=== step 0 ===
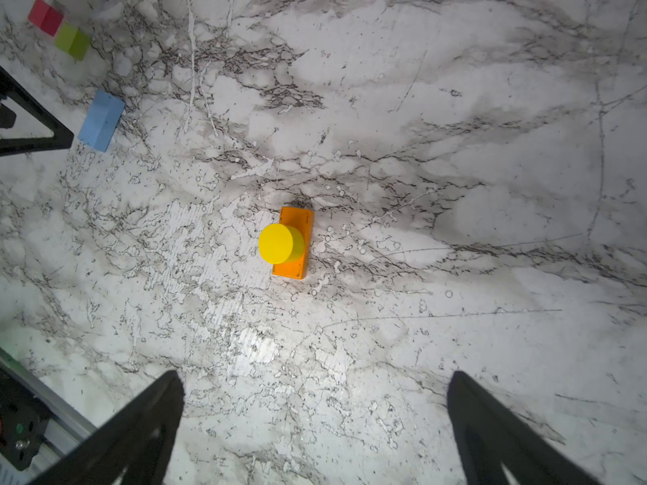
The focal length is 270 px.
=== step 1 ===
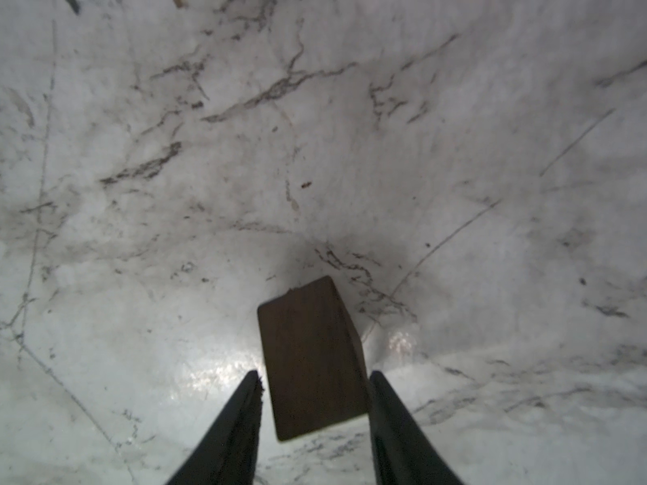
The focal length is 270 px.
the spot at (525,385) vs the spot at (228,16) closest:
the spot at (228,16)
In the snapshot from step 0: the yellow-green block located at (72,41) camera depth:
0.310 meters
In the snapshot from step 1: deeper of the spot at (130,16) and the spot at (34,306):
the spot at (34,306)
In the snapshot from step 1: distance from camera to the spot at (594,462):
0.113 meters
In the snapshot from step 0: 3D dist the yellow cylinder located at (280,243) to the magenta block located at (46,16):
0.431 meters
